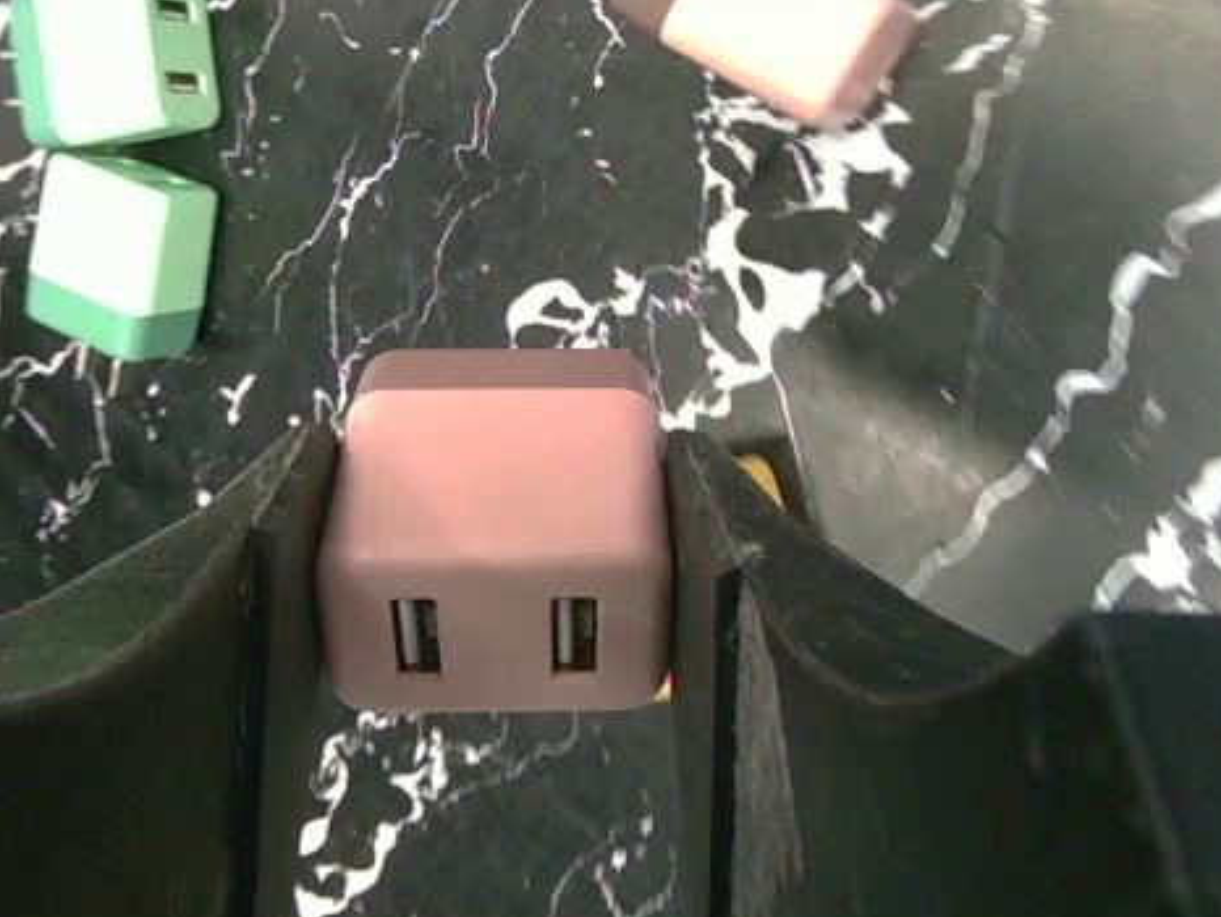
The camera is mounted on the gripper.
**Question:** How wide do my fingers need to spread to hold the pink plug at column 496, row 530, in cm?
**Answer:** 3.8 centimetres

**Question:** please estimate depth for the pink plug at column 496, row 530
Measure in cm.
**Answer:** 12.5 centimetres

